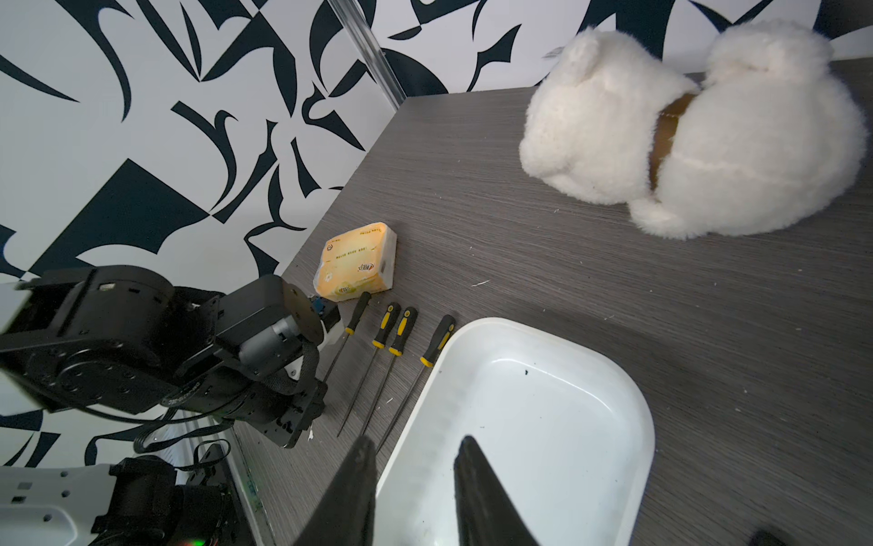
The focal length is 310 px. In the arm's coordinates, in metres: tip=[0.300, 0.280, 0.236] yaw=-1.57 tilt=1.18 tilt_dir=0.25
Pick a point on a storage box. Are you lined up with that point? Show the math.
Storage box: at (544, 426)
Going straight down, the gripper lands at: (563, 495)
Error right in the picture ≈ -0.004 m
Error up in the picture ≈ 0.048 m
Picture right, in the arm's axes = (cos(yaw), sin(yaw)) = (cos(-1.57), sin(-1.57)) = (0.001, -1.000)
Picture up, in the arm's axes = (-sin(yaw), cos(yaw)) = (1.000, 0.001)
Move = error right × picture right + error up × picture up = -0.004 × (0.001, -1.000) + 0.048 × (1.000, 0.001) = (0.048, 0.004) m
New position = tip + move = (0.300, 0.280) + (0.048, 0.004) = (0.348, 0.284) m
Distance to move = √(0.048² + 0.004²) = 0.048 m
Lined up (within 0.02 m)? 0.048 ≥ 0.02, so no
